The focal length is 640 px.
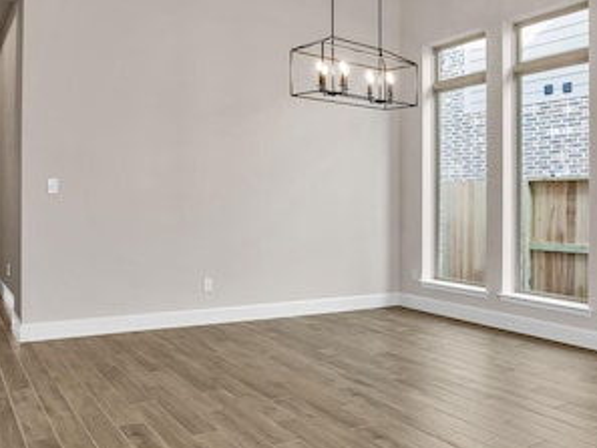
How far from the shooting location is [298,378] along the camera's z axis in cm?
397

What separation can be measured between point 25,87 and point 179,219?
163 cm

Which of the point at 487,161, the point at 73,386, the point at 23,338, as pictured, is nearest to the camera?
the point at 73,386

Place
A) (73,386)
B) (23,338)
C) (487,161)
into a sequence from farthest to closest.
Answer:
(487,161) → (23,338) → (73,386)

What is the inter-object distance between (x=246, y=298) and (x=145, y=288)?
959 millimetres

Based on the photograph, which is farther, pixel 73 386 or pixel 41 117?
pixel 41 117

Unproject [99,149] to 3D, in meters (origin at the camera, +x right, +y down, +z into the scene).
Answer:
(-1.63, -0.61, 5.17)

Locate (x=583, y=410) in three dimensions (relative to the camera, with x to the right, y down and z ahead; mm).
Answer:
(1486, 975, 3432)

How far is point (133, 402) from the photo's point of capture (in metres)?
3.44

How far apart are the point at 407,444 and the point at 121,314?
3077mm

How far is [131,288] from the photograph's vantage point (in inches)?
210

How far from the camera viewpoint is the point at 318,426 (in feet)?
10.2

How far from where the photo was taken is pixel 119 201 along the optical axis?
5.27 m

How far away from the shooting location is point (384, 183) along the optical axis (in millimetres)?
6711

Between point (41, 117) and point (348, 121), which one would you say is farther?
point (348, 121)

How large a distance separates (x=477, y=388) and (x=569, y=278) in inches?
76.5

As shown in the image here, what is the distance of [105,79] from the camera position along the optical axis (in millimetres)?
5171

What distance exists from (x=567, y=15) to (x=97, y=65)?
12.5ft

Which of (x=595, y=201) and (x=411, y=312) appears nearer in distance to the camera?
(x=595, y=201)

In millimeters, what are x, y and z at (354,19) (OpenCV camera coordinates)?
(561, -2069, 6465)

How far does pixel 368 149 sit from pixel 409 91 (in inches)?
29.2

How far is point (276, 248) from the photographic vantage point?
604 centimetres

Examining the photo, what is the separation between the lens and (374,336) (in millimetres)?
5245
